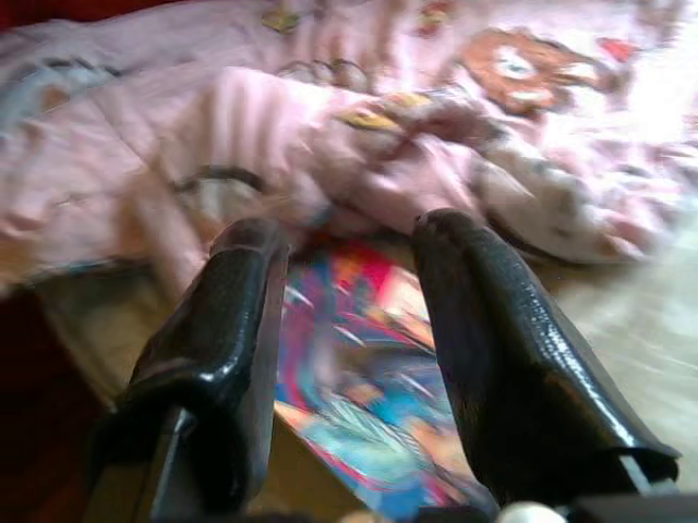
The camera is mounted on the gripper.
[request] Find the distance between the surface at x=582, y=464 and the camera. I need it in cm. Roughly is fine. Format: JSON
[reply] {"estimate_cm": 6}
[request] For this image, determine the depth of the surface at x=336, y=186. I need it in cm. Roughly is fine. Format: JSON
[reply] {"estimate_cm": 33}
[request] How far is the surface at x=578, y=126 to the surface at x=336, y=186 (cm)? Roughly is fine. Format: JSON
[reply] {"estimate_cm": 30}
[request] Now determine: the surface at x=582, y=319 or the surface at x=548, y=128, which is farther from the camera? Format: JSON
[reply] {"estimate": "surface at x=548, y=128"}
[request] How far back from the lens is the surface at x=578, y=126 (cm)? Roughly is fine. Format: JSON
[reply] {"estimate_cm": 46}
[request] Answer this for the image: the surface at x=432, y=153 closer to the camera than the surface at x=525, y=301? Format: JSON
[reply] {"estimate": false}
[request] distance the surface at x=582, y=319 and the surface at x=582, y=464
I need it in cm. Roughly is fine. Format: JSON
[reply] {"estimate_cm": 29}
